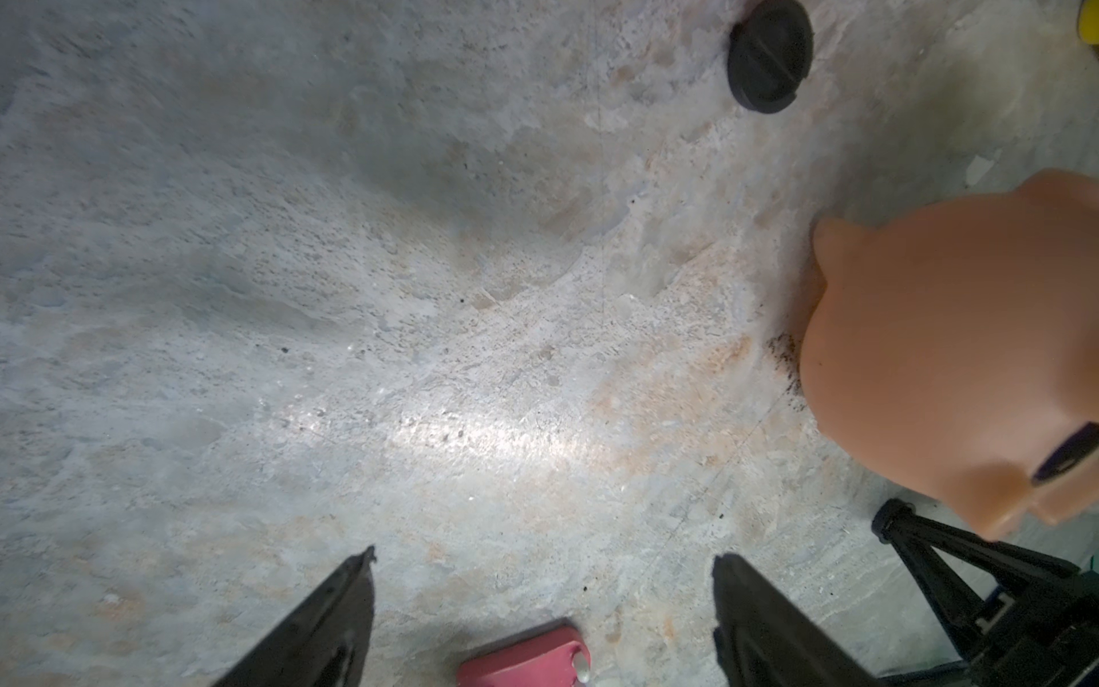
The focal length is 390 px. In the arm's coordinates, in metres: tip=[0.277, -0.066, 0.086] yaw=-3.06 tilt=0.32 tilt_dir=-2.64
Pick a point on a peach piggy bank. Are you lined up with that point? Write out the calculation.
Peach piggy bank: at (952, 344)
Going straight down, the gripper lands at: (489, 415)
Gap right in the picture: about 0.151 m
Gap up in the picture: about 0.037 m
Picture right, in the arm's axes = (cos(yaw), sin(yaw)) = (cos(-3.06), sin(-3.06)) = (-0.997, -0.082)
Picture up, in the arm's axes = (-sin(yaw), cos(yaw)) = (0.082, -0.997)
Move = gap right * picture right + gap up * picture up = 0.151 * (-0.997, -0.082) + 0.037 * (0.082, -0.997) = (-0.148, -0.049) m
Target = tip + move = (0.277, -0.066) + (-0.148, -0.049) = (0.129, -0.115) m
Distance to move = sqrt((-0.148)^2 + (-0.049)^2) = 0.156 m
Lined up (within 0.02 m)? 0.156 >= 0.02, so no
